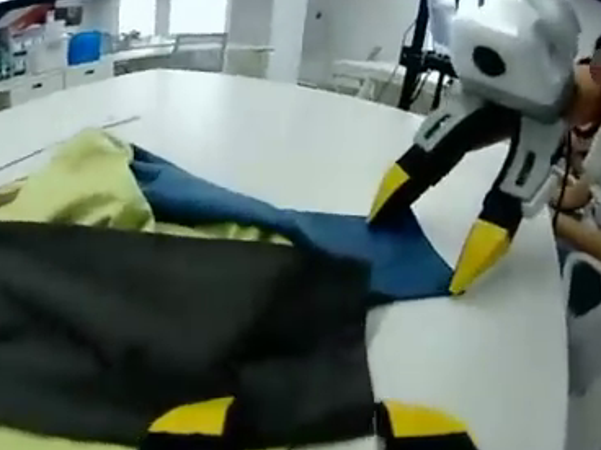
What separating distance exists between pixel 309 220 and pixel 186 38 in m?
2.790

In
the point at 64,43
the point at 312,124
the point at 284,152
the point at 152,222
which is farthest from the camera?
the point at 64,43

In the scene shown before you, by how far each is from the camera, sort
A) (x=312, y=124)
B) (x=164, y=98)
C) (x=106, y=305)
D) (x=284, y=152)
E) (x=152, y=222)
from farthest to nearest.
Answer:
(x=164, y=98), (x=312, y=124), (x=284, y=152), (x=152, y=222), (x=106, y=305)

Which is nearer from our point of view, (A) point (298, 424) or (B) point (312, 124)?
(A) point (298, 424)

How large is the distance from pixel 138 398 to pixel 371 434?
0.091 m

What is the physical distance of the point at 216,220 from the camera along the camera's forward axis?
0.610ft

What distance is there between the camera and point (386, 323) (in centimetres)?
16.9

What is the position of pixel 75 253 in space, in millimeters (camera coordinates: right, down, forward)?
(-107, 11, 139)

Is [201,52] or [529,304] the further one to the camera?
[201,52]

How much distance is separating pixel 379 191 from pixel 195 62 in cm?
271.8

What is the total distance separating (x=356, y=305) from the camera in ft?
0.506

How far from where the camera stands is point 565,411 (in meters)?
0.117

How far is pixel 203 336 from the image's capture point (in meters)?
0.125

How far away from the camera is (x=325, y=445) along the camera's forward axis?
0.109 m

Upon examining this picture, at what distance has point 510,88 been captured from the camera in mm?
168

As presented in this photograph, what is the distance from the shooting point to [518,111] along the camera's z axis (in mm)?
184

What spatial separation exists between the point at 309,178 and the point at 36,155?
35.1 cm

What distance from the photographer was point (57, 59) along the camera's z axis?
1.691 meters

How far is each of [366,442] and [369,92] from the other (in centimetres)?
255.7

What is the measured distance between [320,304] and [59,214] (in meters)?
0.150

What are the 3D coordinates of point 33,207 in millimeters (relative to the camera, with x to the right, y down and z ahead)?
(-163, -15, 165)

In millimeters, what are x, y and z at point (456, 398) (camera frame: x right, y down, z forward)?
(71, 77, 129)

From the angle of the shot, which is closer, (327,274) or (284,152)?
(327,274)
